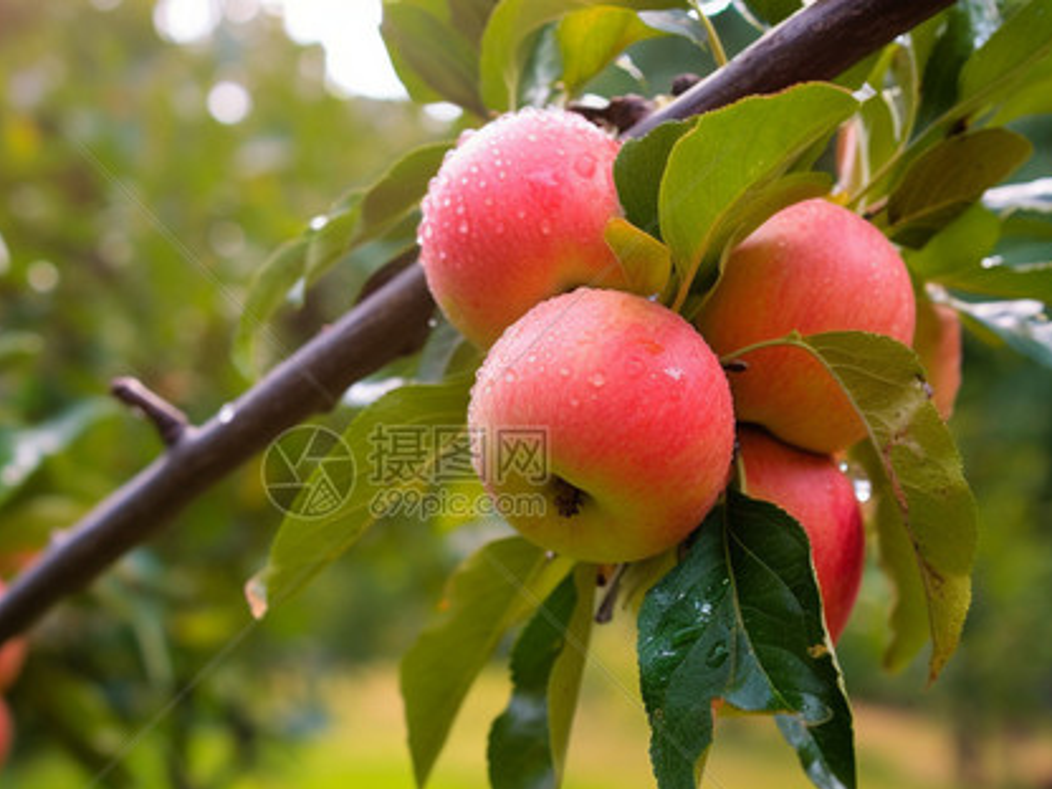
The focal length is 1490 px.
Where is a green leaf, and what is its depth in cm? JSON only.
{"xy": [909, 489], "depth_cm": 41.1}
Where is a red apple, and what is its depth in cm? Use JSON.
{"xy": [603, 426], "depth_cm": 40.6}
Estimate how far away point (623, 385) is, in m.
0.402
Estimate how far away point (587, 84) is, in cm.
50.9
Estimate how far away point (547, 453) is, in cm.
40.6
